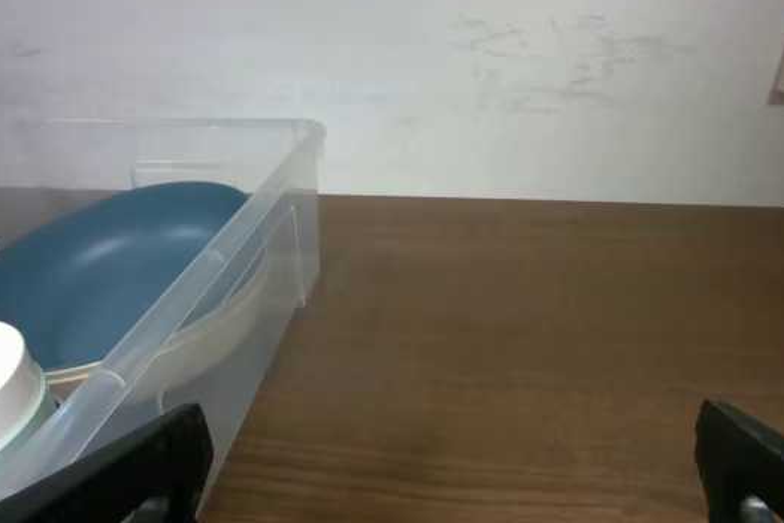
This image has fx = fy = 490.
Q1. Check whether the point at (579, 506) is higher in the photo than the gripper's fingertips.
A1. Nope.

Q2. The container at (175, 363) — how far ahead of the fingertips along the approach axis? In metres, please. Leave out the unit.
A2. 0.095

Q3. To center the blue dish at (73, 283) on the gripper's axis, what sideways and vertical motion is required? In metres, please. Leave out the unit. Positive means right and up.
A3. (-0.291, -0.107)

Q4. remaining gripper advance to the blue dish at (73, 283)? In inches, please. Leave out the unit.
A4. 10.2

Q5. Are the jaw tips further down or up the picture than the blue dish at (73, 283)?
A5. Down.

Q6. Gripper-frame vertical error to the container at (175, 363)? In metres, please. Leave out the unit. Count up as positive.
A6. -0.057

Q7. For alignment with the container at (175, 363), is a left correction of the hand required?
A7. Yep.

